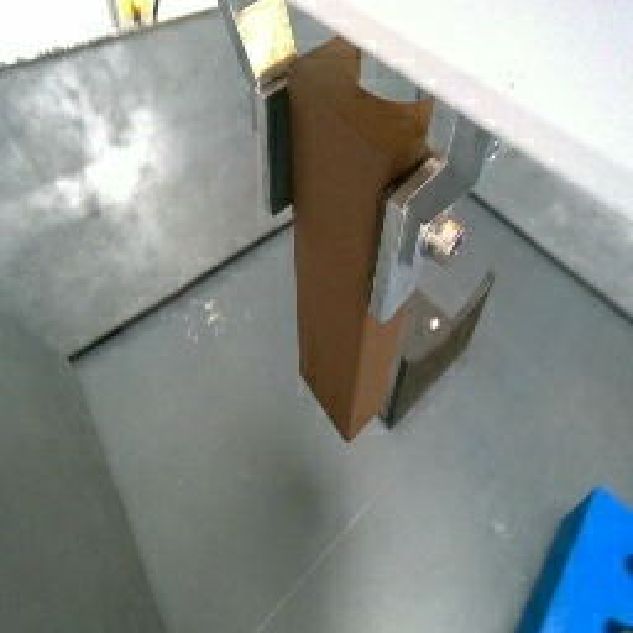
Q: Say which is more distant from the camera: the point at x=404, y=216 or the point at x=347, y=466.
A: the point at x=347, y=466
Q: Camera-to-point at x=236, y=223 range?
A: 44.2cm
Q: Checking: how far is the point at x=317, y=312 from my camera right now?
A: 18.5cm
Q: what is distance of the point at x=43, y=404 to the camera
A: 30.4cm
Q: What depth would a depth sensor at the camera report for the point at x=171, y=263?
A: 40.7cm
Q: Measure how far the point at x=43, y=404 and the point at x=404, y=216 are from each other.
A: 31.7cm
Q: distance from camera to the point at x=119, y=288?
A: 38.3cm
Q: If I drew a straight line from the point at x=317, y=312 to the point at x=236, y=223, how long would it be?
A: 28.3cm
